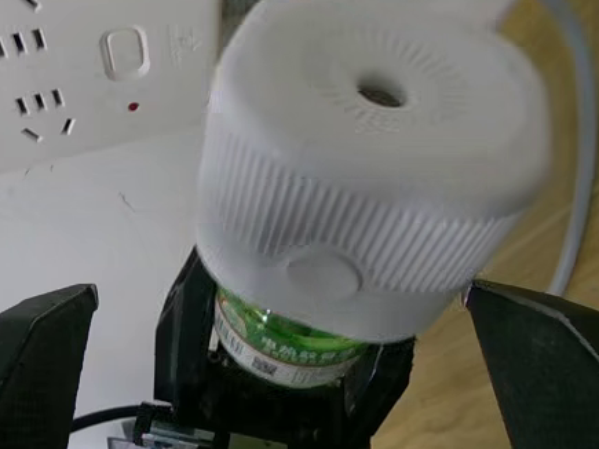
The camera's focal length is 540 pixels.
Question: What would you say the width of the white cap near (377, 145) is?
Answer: 0.048 m

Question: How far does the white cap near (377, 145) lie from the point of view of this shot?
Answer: 0.073 m

